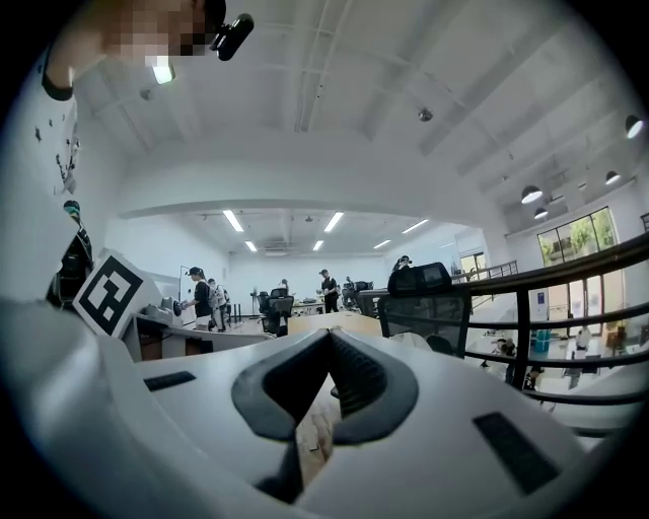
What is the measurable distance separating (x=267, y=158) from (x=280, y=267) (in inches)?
154.95

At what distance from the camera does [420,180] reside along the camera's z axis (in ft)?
7.993

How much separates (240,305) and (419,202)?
5.925 meters

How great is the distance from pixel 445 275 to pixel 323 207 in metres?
1.653

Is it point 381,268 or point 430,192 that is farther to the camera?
point 381,268

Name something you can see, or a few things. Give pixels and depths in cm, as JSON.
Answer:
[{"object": "chair", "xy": [427, 295], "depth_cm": 74.8}]

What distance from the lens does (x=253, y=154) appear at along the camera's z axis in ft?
5.742

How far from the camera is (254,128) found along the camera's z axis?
180.2cm

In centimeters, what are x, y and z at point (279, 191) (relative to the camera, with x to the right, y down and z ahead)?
(-58.5, -79.1, 174.9)

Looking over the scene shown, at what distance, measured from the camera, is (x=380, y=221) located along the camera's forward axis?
4734mm

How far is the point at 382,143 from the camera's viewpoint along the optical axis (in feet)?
7.742

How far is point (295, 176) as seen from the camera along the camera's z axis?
1.835 m

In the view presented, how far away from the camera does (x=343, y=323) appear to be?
1.311 m

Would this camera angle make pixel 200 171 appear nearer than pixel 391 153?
Yes

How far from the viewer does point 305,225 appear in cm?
491.1

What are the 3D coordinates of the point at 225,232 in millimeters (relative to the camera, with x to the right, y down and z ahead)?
(-3380, -763, 4524)

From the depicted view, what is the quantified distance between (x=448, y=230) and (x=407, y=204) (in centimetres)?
310.9

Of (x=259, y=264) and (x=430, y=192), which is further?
(x=259, y=264)
